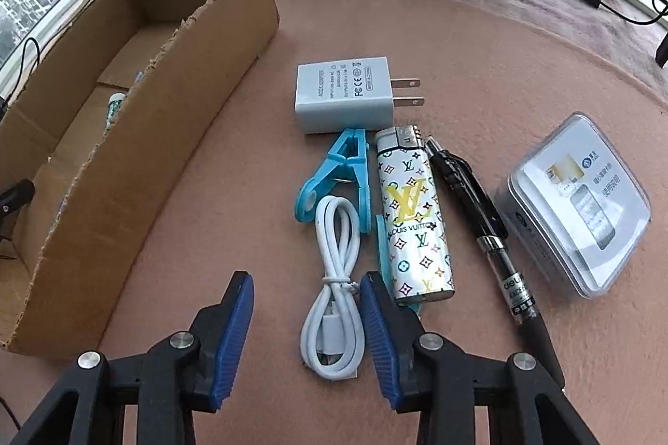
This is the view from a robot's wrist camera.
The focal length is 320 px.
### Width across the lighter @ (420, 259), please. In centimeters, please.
Approximately 2.3 centimeters.

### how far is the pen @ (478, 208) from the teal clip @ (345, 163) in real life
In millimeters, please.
Approximately 62 millimeters.

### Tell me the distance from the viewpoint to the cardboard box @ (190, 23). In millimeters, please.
Approximately 127 millimeters.

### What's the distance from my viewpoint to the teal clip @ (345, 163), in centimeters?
Approximately 14.1 centimeters.

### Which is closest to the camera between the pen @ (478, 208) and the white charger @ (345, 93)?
The pen.

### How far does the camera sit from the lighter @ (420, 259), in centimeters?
Approximately 11.0 centimeters.

